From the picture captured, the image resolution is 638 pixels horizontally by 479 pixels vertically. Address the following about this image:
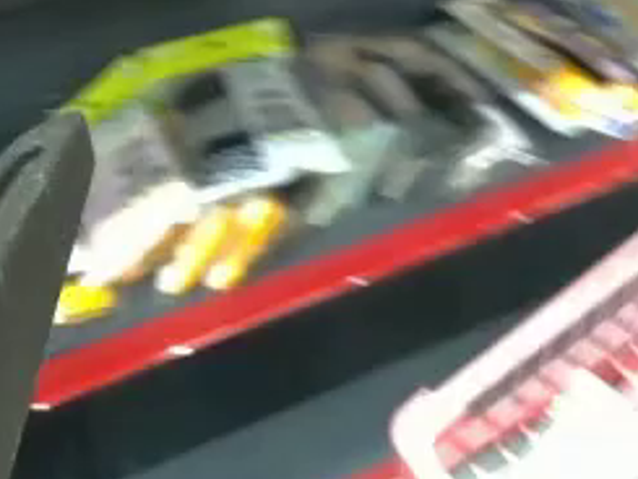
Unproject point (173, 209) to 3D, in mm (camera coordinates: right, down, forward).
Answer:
(-139, -29, 812)

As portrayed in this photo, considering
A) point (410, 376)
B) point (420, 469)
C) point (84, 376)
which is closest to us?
point (420, 469)

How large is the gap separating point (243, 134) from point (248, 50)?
0.146m

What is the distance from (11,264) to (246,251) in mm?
726

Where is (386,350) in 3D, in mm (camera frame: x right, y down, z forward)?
(91, 153, 1204)

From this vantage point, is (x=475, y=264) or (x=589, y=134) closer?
(x=589, y=134)

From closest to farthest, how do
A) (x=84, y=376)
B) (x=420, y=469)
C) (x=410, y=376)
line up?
(x=420, y=469) → (x=84, y=376) → (x=410, y=376)

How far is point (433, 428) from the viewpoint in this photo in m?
0.487

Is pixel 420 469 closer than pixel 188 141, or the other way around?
pixel 420 469

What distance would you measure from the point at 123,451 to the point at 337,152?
53.0cm

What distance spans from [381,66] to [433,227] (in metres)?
0.203

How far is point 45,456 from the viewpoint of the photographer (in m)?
1.096

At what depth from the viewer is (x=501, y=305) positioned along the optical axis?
1.255 meters

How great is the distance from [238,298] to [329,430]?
0.373 meters

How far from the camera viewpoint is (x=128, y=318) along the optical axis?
32.54 inches

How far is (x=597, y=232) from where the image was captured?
127.0cm

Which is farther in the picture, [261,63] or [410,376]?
[410,376]

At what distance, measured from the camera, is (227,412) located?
3.797 feet

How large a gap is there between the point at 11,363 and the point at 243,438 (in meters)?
1.078

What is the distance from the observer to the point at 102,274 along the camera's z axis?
0.828m

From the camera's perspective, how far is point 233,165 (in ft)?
2.655

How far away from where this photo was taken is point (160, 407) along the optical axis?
1.113m

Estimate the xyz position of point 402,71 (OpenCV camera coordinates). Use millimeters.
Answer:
(92, -191, 962)
